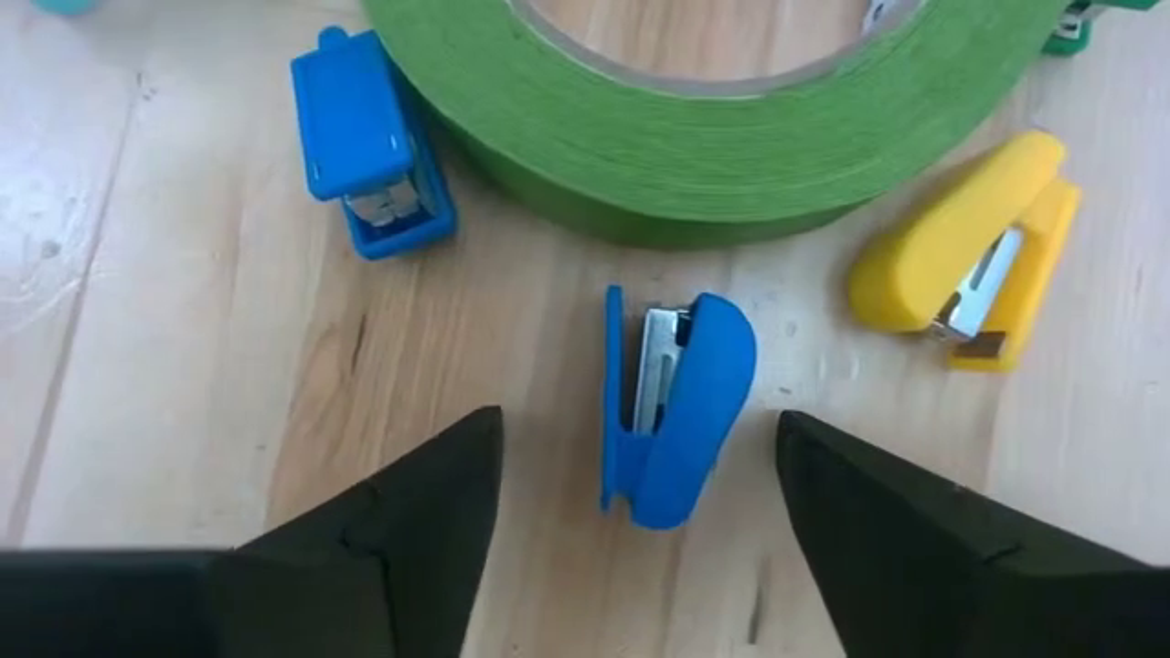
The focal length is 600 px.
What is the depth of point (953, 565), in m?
0.062
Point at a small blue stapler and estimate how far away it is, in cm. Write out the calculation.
Position in the image: (697, 364)
Edges: (676, 526), (681, 310)
Size in pixels = sqrt((681 - 676)^2 + (526 - 310)^2) = 216 px
True size: about 3.5 cm
Distance from the camera = focal length * true size / size in pixels = 600 * 3.5 / 216 = 9.7 cm
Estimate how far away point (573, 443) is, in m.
0.111
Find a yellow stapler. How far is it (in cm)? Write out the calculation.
Position in the image: (947, 276)
Edges: (927, 329), (1020, 135)
Size in pixels = sqrt((1020 - 927)^2 + (329 - 135)^2) = 215 px
True size: about 3.5 cm
Distance from the camera = focal length * true size / size in pixels = 600 * 3.5 / 215 = 9.8 cm
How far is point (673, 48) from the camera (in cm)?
11.5
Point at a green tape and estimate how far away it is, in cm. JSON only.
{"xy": [660, 167], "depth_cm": 8.9}
